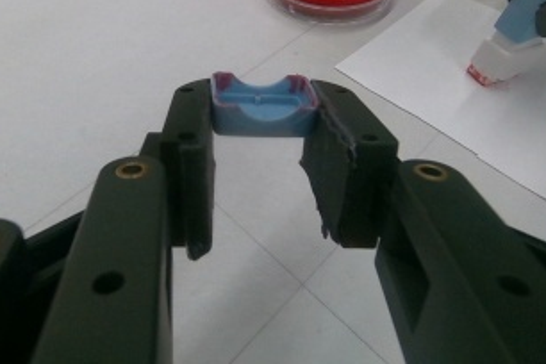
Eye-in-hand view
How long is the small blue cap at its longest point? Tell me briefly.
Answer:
Estimated 2.3 cm.
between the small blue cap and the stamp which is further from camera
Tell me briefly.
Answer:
The more distant is the stamp.
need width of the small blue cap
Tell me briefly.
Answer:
1.1 cm
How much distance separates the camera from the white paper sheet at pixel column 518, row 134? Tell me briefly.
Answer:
Roughly 17.5 cm.
